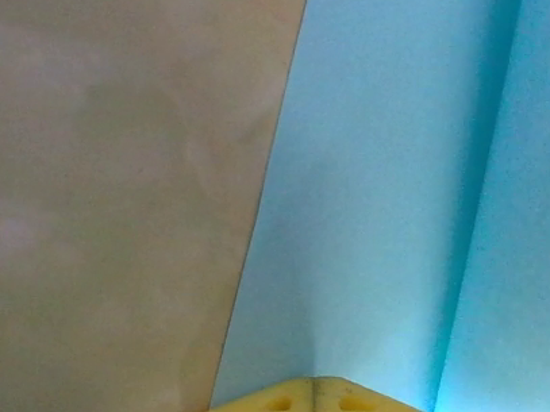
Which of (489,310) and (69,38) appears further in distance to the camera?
(489,310)

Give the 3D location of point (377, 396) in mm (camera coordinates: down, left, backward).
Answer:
(29, -16, -81)

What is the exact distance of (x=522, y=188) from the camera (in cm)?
9.3

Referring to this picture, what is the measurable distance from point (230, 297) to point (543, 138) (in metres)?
0.059

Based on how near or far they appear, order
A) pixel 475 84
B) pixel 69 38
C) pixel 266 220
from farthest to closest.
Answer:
pixel 475 84, pixel 266 220, pixel 69 38

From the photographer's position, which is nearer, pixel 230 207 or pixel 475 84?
pixel 230 207

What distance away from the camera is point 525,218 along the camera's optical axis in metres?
0.093

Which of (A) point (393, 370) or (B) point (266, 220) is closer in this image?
(B) point (266, 220)

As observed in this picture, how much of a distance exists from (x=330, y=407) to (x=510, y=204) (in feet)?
0.164

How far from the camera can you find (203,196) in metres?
0.067

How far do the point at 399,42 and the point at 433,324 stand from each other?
2.49 inches

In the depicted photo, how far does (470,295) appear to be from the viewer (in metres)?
0.108

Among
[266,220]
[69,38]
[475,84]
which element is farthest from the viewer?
[475,84]

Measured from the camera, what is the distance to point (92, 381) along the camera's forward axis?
0.065m

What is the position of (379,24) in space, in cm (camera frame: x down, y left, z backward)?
(-2.6, -1.5, -7.6)

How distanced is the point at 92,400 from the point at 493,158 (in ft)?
0.264

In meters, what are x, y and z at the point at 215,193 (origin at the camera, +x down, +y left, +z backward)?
(-0.002, 0.007, -0.068)

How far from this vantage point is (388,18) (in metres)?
0.077

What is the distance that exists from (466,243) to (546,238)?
2.2 centimetres

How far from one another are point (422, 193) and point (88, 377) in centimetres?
6.3

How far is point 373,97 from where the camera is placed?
0.262 ft

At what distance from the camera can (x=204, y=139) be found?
64 mm

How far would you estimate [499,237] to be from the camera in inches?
3.91
